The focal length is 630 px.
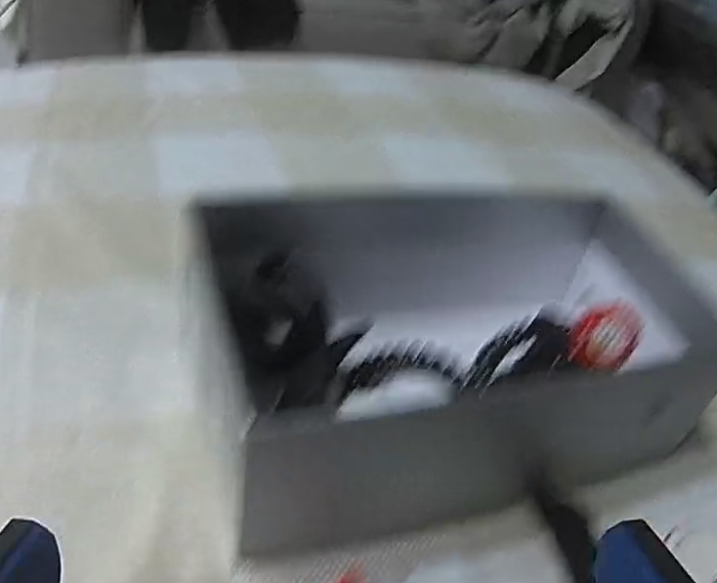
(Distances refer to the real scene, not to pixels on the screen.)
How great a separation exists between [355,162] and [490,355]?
0.185 meters

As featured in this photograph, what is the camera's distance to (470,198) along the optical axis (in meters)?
0.239

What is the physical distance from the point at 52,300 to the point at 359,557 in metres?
0.162

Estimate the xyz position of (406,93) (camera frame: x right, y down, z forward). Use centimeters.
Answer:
(4.0, -16.3, 50.0)

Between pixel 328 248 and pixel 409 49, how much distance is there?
104.7 centimetres

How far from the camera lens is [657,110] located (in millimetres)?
1544

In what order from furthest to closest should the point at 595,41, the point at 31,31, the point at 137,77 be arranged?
the point at 595,41
the point at 31,31
the point at 137,77

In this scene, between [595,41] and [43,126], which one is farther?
[595,41]

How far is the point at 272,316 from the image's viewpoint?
196 mm

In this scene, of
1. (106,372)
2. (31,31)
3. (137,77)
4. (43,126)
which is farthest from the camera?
(31,31)

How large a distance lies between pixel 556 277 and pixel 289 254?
13.2 cm

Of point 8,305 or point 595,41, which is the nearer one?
point 8,305

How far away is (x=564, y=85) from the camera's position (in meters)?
1.347

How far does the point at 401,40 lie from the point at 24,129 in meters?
0.930

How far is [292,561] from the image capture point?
0.173 metres

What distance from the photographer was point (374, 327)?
25.8 cm

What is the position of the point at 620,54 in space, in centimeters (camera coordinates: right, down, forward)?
(61.7, -56.5, 132.5)

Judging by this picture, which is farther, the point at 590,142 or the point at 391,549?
the point at 590,142

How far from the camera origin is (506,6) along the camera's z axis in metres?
1.162

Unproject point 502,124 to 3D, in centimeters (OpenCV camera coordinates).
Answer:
(11.7, -13.6, 49.0)

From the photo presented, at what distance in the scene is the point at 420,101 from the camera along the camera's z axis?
19.41 inches

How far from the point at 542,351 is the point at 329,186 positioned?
17.6 centimetres

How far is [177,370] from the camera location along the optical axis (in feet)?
0.737
